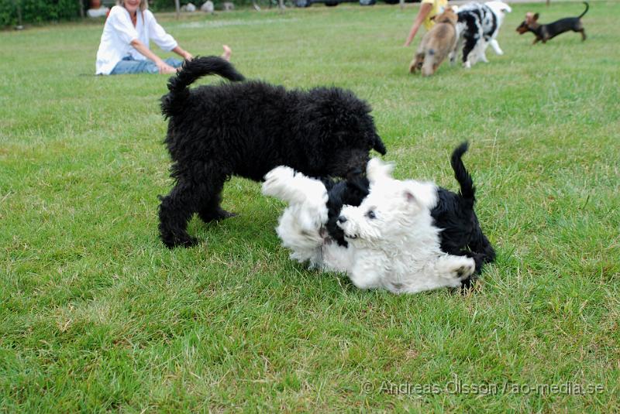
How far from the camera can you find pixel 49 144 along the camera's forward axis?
18.8 ft

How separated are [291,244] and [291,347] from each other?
0.68 metres

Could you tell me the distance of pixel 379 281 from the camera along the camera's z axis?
2.79 metres

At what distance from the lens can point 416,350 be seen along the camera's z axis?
246 cm

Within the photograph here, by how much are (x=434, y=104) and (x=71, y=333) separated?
18.4 ft

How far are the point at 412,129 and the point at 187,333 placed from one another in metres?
3.90

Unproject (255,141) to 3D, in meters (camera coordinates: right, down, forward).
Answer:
(-0.35, -0.42, 3.45)

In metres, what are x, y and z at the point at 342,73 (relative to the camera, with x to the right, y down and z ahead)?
(0.58, -2.36, 9.54)

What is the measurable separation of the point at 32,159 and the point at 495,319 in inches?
178

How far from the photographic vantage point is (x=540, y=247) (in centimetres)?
332

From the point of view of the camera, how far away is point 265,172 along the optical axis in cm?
362

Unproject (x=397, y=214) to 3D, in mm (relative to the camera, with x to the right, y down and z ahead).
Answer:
(426, 38, 2635)

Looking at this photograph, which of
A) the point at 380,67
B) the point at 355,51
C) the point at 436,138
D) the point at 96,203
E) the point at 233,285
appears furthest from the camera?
the point at 355,51

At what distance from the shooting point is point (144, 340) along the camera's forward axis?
8.45 ft

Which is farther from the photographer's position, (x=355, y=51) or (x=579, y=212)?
(x=355, y=51)

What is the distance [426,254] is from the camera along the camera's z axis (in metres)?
2.76

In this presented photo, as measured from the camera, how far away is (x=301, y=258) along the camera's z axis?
3.14m

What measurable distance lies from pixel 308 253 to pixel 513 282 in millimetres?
1137

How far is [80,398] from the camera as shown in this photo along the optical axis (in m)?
2.15

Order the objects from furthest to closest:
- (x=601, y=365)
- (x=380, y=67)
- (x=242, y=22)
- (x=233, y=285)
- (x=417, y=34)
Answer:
(x=242, y=22) → (x=417, y=34) → (x=380, y=67) → (x=233, y=285) → (x=601, y=365)

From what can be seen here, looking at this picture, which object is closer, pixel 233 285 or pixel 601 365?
pixel 601 365

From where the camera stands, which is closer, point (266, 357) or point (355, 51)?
point (266, 357)

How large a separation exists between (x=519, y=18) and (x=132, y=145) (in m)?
18.9
